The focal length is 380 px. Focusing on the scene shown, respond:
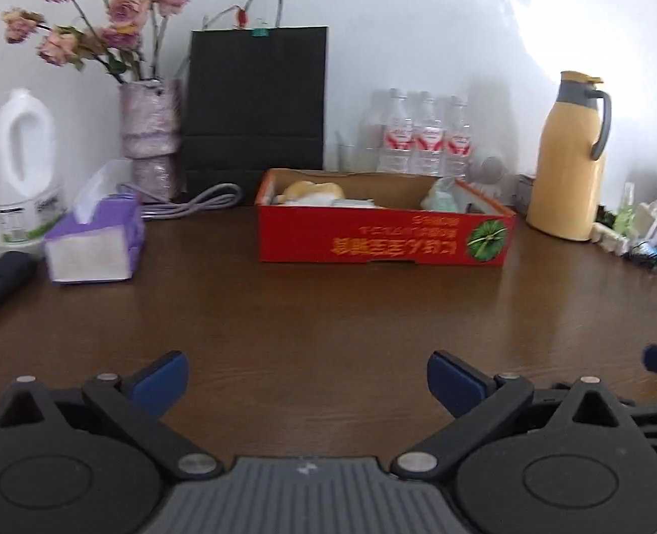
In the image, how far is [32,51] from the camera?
0.57 meters

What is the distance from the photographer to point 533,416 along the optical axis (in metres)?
0.08

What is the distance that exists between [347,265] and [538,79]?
663 millimetres

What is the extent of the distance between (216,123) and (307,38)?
0.714ft

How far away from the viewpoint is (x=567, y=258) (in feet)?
1.70

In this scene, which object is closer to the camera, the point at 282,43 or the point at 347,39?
the point at 282,43

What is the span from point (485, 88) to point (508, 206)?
0.27 m

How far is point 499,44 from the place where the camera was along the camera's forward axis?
64.5 centimetres

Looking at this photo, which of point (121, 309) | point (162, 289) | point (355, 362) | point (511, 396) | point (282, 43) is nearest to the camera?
point (511, 396)

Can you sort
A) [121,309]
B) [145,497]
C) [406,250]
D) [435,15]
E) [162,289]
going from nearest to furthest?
[145,497] → [121,309] → [162,289] → [406,250] → [435,15]

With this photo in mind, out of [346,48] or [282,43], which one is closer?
[282,43]

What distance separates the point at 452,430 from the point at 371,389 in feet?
0.65

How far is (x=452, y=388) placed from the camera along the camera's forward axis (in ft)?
0.38

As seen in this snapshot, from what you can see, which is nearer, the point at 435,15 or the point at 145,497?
the point at 145,497

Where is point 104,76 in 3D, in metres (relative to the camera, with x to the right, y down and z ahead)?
(-0.483, -0.415, 0.636)

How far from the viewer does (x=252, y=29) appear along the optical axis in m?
0.55

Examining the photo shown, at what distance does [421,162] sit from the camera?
0.71 metres

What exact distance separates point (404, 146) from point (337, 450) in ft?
1.99

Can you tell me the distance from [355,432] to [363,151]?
1.971 ft

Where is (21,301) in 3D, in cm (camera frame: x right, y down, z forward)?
(-34.1, 4.0, 31.5)

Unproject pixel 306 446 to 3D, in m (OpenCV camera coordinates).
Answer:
(-0.012, 0.109, 0.210)

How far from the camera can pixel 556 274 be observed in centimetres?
45.8

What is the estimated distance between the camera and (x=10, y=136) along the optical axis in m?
0.33
